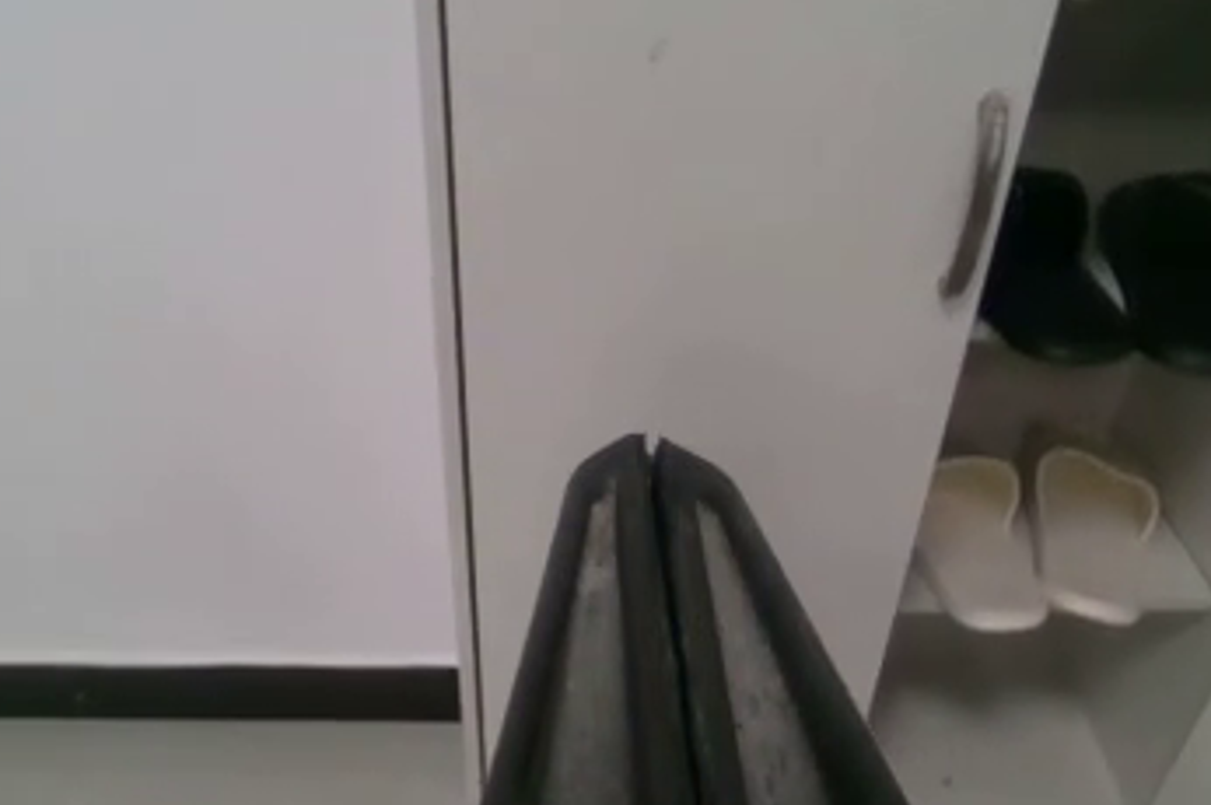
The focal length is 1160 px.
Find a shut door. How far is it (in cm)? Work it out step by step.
Pixel: (719, 271)
Edge pixels: (453, 371), (960, 371)
Span in pixels = 960 - 453 = 507 px
True span: about 26.0 cm
Depth = focal length * true span / span in pixels = 1160 * 26.0 / 507 = 59.5 cm
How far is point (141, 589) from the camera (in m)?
1.075
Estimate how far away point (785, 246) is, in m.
0.548
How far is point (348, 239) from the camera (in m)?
0.858
